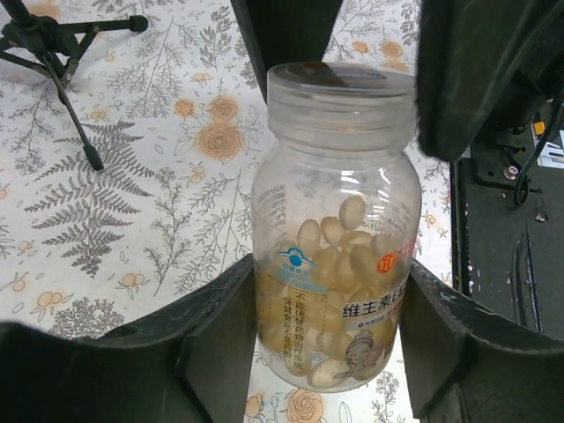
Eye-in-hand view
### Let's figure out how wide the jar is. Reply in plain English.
The jar is approximately 1.8 inches in width.

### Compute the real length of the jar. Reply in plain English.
Measured end to end, the jar is approximately 3.9 inches.

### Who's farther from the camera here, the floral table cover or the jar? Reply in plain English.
Looking at the floral table cover and the jar, the one further back is the floral table cover.

